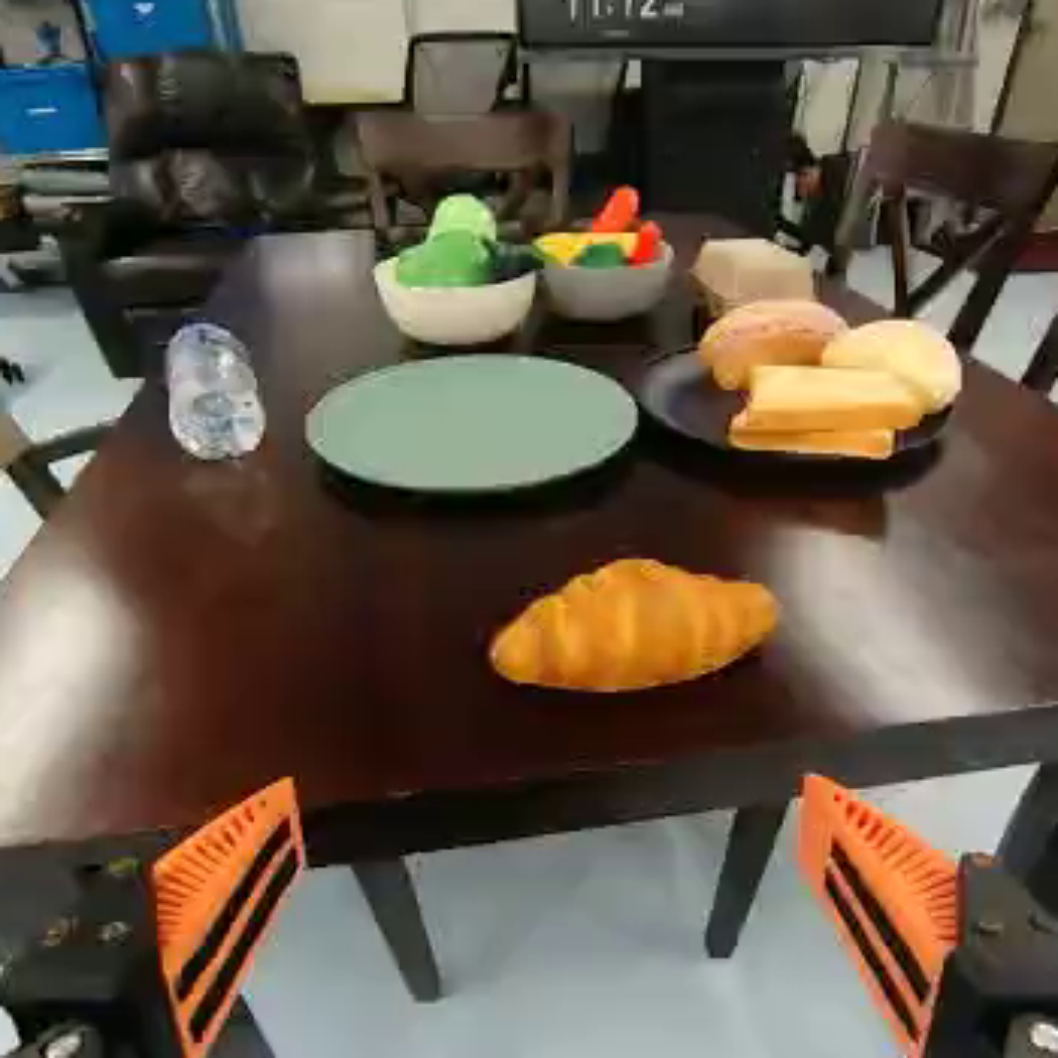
Operator: Find the depth of the white bowl at <430, 312>. I need it in cm. Leave out the unit.
Robot: 70.1
Operator: Find the depth of the green plate at <448, 424>. I need it in cm. Leave out the unit.
Robot: 57.5
Operator: Find the depth of the croissant at <636, 624>. I need it in cm. Leave out the unit.
Robot: 32.9
Operator: Find the depth of the bread at <772, 334>. I need it in cm. Leave out the unit.
Robot: 61.4
